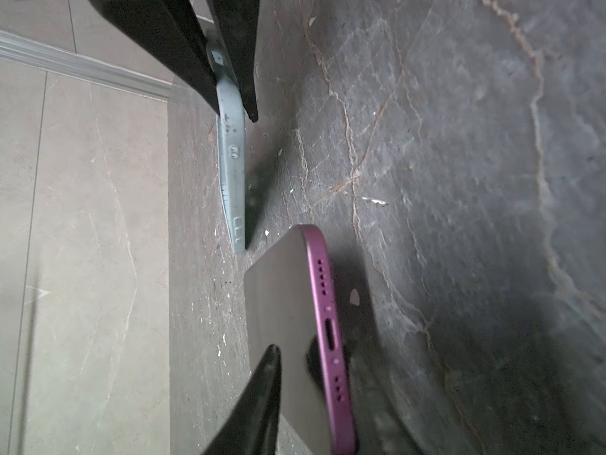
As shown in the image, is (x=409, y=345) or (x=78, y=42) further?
(x=78, y=42)

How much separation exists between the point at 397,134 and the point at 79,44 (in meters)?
0.75

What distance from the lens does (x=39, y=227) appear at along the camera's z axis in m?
0.50

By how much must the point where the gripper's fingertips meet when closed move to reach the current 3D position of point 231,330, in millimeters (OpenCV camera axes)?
(-74, 49, 166)

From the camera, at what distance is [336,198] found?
0.14 m

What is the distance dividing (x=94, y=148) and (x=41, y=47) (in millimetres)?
206

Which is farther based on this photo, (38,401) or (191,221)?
(38,401)

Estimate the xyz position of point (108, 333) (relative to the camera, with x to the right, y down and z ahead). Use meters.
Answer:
(-0.383, 0.193, 0.524)

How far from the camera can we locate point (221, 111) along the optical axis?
0.12m

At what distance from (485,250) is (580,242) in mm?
21

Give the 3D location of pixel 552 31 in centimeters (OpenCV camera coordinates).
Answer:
(6.9, -5.1, 6.6)

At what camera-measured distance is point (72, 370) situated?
0.49 m

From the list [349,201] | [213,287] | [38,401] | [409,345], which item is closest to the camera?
[409,345]

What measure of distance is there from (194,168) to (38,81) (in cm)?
45.8

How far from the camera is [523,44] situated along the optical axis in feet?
0.23

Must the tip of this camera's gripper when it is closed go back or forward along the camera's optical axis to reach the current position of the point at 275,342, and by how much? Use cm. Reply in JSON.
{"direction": "forward", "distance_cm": 2.9}

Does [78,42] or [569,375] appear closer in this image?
[569,375]

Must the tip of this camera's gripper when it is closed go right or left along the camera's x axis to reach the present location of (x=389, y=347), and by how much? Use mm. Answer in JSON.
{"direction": "right", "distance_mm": 35}

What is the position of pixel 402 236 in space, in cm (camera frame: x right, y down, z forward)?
(4.1, 0.3, 10.5)

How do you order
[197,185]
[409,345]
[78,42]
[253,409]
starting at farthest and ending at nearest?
1. [78,42]
2. [197,185]
3. [409,345]
4. [253,409]

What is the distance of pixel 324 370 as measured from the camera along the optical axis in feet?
0.26

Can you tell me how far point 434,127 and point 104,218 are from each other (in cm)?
66.2

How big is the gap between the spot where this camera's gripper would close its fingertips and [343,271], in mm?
48

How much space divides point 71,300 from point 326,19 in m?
0.63

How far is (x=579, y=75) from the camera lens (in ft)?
0.20

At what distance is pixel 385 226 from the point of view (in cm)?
11.1

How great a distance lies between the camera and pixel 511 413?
0.248ft
